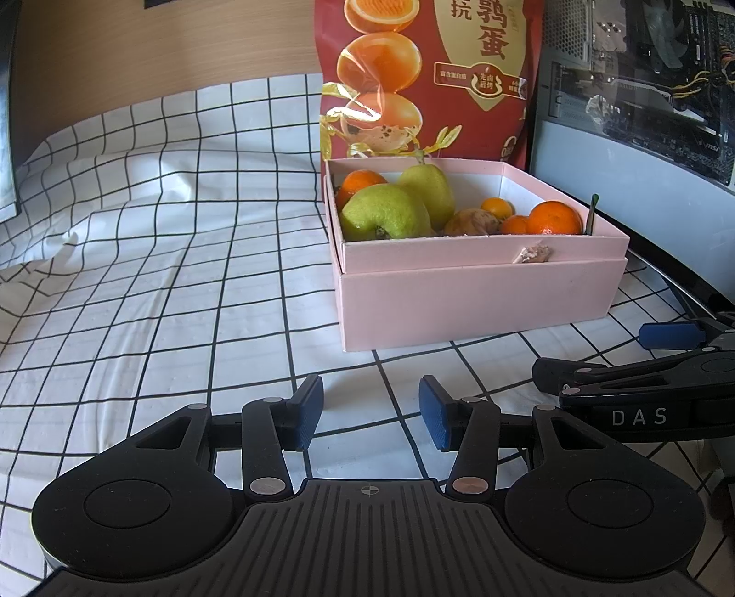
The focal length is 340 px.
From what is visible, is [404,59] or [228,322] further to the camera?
[404,59]

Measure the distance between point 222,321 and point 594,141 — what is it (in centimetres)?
39.6

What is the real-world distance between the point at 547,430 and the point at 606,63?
49.3 centimetres

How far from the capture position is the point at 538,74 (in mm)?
324

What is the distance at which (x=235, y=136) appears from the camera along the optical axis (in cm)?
37.1

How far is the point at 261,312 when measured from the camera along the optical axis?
22.4cm

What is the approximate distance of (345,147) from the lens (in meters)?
0.343

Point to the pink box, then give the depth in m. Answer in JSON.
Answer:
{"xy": [477, 299], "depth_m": 0.183}

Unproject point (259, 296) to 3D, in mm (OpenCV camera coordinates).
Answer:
(-77, -5, 237)

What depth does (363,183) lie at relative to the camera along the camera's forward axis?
23.4 centimetres

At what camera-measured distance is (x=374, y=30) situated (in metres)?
0.264

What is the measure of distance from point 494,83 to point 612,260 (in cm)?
23.5

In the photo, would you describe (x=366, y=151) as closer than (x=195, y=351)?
No

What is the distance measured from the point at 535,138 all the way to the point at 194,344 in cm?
44.4

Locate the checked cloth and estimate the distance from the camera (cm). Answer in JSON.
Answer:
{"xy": [138, 276], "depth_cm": 26.7}

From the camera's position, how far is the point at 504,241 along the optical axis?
167mm

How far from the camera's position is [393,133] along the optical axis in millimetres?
320

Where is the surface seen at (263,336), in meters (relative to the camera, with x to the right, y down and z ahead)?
(-0.064, 0.020, 0.203)

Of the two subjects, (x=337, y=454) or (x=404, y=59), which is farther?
(x=404, y=59)
